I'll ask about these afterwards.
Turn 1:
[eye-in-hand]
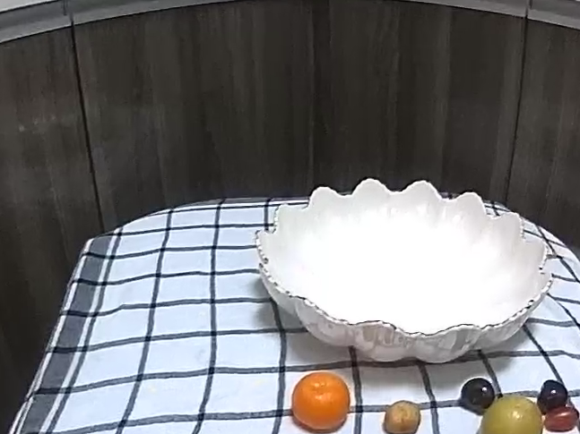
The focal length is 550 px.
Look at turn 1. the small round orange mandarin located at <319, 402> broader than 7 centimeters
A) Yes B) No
B)
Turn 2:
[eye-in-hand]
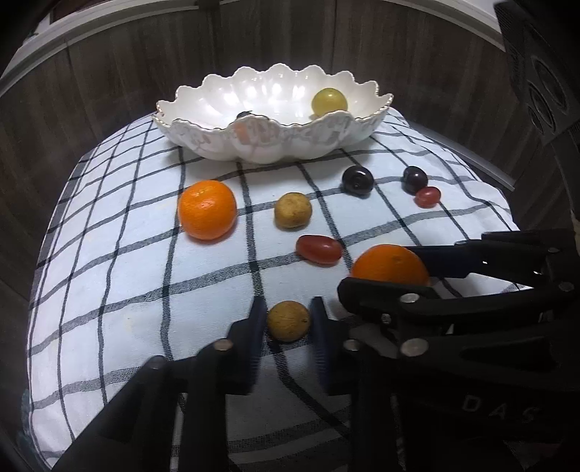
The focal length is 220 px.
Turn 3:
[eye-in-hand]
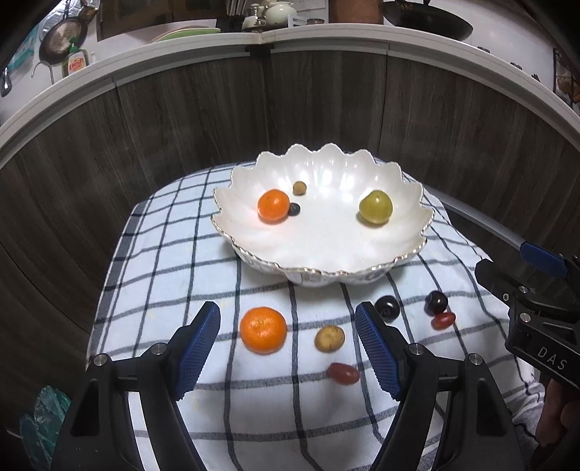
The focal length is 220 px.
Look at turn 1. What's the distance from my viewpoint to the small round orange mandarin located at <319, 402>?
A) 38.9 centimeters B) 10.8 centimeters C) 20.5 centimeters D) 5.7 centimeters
A)
